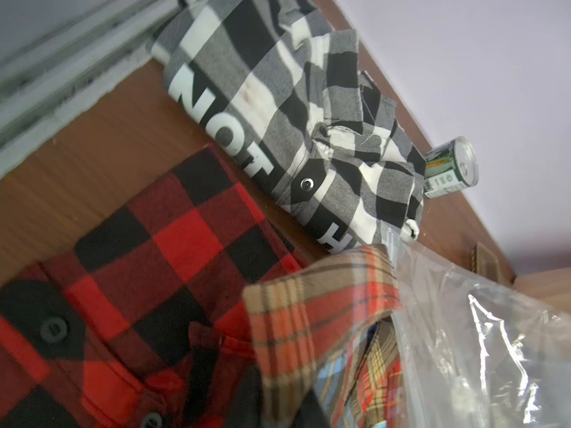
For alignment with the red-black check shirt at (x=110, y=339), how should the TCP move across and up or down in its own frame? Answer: Left 9.1 cm / down 3.0 cm
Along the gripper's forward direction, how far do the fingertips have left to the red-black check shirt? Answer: 3.1 cm
